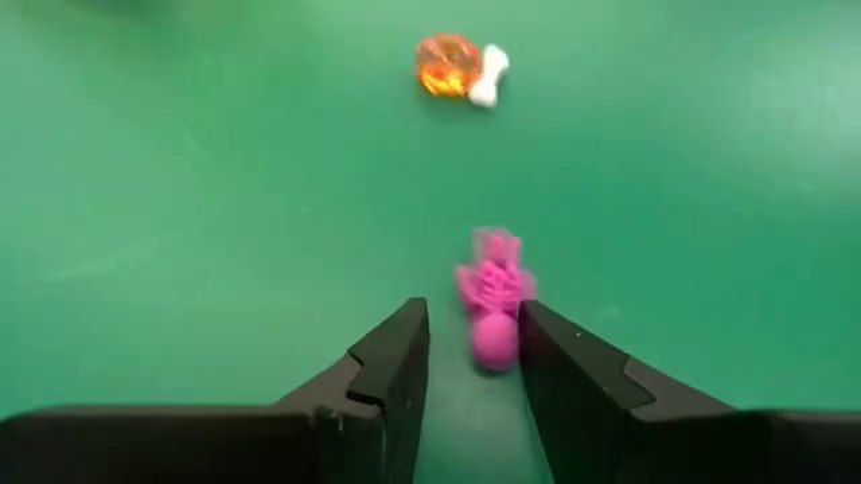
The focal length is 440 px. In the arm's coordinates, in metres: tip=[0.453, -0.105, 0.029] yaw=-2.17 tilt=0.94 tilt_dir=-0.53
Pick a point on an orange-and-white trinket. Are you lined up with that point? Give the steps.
Orange-and-white trinket: at (456, 65)
Where the gripper would land if lowered straight down: (478, 320)
Error right in the picture: about -0.002 m
Error up in the picture: about 0.090 m
Picture right, in the arm's axes = (cos(yaw), sin(yaw)) = (cos(-2.17), sin(-2.17)) = (-0.564, -0.826)
Picture up, in the arm's axes = (-sin(yaw), cos(yaw)) = (0.826, -0.564)
Move = error right * picture right + error up * picture up = -0.002 * (-0.564, -0.826) + 0.090 * (0.826, -0.564) = (0.075, -0.049) m
New position = tip + move = (0.453, -0.105) + (0.075, -0.049) = (0.528, -0.154) m
Length of the move = sqrt(0.075^2 + (-0.049)^2) = 0.090 m
Lined up (within 0.02 m)? 0.090 >= 0.02, so no
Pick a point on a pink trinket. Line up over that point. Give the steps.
Pink trinket: at (491, 312)
Where the gripper would land if lowered straight down: (478, 320)
Error right in the picture: about 0.004 m
Error up in the picture: about 0.003 m
Picture right, in the arm's axes = (cos(yaw), sin(yaw)) = (cos(-2.17), sin(-2.17)) = (-0.564, -0.826)
Picture up, in the arm's axes = (-sin(yaw), cos(yaw)) = (0.826, -0.564)
Move = error right * picture right + error up * picture up = 0.004 * (-0.564, -0.826) + 0.003 * (0.826, -0.564) = (0.000, -0.005) m
New position = tip + move = (0.453, -0.105) + (0.000, -0.005) = (0.453, -0.110) m
Length of the move = sqrt(0.000^2 + (-0.005)^2) = 0.005 m
Lined up to begin with (within 0.02 m)? 0.005 < 0.02, so yes
